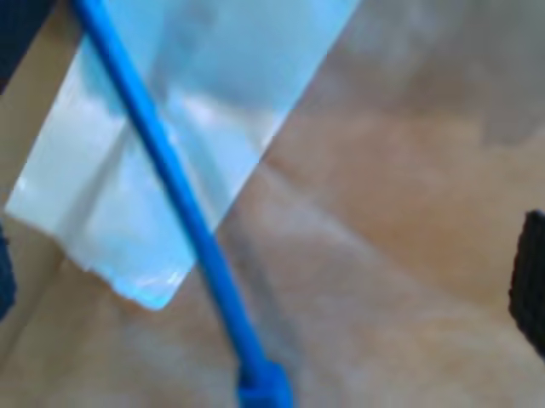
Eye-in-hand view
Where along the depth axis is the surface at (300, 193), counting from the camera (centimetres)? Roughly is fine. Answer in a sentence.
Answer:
The distance from the camera to the surface at (300, 193) is 14 cm.
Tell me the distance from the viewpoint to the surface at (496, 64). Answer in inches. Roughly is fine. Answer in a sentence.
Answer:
Seen from the camera, the surface at (496, 64) lies at a depth of 5 in.
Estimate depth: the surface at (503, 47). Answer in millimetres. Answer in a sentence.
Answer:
The surface at (503, 47) sits 129 mm from the camera.
